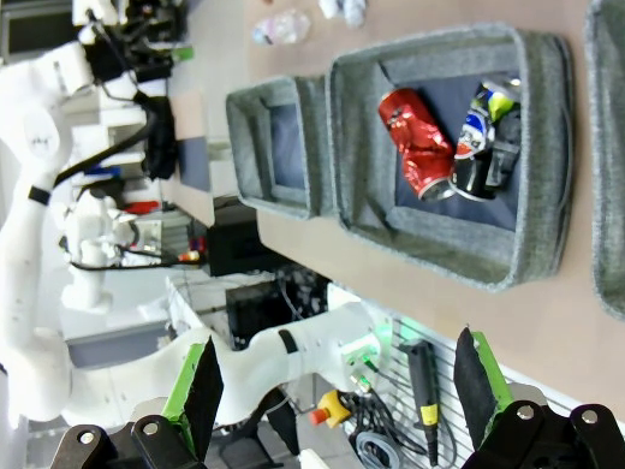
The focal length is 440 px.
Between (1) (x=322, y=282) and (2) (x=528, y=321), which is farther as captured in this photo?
(1) (x=322, y=282)

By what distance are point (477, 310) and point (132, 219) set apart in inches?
77.97

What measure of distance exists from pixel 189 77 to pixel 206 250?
138.23 inches

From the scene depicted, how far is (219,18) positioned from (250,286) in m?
2.402

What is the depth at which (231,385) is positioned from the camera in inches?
28.22

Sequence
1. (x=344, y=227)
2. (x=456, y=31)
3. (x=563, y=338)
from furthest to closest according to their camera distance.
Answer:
(x=344, y=227)
(x=563, y=338)
(x=456, y=31)

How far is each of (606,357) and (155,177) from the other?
7.276ft

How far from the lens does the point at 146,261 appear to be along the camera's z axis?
210.9cm

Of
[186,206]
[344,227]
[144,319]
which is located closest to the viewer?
[344,227]

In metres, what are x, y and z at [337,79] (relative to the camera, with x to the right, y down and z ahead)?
(0.031, -0.189, 0.519)

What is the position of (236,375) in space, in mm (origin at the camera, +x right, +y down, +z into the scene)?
(-132, 246, 736)

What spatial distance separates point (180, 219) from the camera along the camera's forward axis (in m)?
2.214

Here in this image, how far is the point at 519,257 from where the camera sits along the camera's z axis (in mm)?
319

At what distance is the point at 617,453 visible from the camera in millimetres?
82

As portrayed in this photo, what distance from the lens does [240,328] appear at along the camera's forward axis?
9.367 ft

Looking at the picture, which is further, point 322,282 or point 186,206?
point 322,282

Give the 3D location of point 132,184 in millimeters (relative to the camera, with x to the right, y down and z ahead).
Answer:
(-2516, -700, 5820)

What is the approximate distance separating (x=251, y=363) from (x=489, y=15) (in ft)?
2.183

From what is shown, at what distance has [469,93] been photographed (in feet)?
1.397

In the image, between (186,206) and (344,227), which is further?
(186,206)

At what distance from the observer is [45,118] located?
551 millimetres

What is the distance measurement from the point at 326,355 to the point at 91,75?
664 mm

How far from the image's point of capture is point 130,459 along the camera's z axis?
0.103m
